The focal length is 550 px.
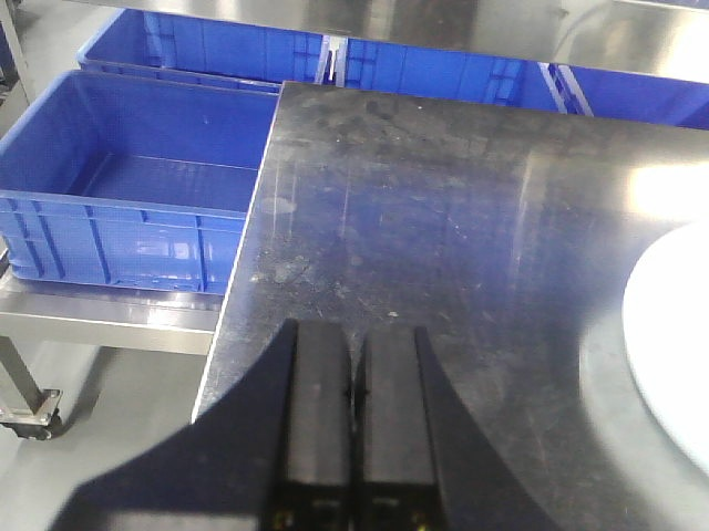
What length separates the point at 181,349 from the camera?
2.601 feet

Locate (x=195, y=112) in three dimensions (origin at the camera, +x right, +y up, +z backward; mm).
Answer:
(-260, 225, -974)

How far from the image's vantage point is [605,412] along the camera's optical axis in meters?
0.286

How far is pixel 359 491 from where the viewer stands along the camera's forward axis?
79 mm

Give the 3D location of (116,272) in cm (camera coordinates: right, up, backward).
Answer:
(-32.9, -4.9, -80.3)

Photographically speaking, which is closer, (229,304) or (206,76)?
(229,304)

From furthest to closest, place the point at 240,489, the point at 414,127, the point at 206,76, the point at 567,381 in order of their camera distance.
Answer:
1. the point at 206,76
2. the point at 414,127
3. the point at 567,381
4. the point at 240,489

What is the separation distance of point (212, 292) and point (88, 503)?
78.0 centimetres

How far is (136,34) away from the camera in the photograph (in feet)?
3.938

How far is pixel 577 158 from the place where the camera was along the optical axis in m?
0.452

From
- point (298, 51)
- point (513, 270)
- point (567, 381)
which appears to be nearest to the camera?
point (567, 381)

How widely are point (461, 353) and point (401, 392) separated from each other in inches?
8.61

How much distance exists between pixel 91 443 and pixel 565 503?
41.02 inches

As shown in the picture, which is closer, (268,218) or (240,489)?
(240,489)

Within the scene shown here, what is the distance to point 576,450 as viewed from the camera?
0.878ft

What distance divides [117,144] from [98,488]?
106.4 centimetres

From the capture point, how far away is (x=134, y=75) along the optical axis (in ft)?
3.177

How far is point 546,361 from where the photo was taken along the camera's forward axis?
11.93 inches

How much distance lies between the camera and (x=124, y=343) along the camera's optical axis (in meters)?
0.790

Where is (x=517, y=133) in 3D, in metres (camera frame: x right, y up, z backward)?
(0.150, 0.091, -0.471)

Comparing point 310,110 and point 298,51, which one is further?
point 298,51

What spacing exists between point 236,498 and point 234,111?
0.957m

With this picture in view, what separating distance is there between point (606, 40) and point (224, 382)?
1.322ft
